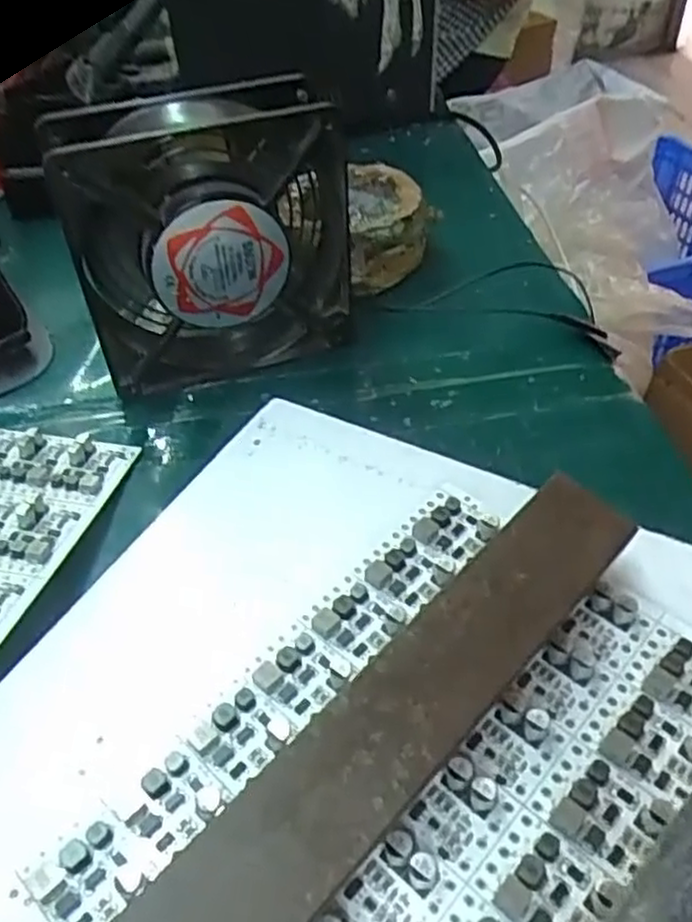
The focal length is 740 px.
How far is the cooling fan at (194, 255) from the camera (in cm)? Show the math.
Opposite edges: (68, 247), (348, 185)
True size ~ 13.1 cm
Size in pixels = sqrt((348 - 68)**2 + (247 - 185)**2) = 287 px
Distance = focal length * true size / size in pixels = 740 * 13.1 / 287 = 33.8 cm
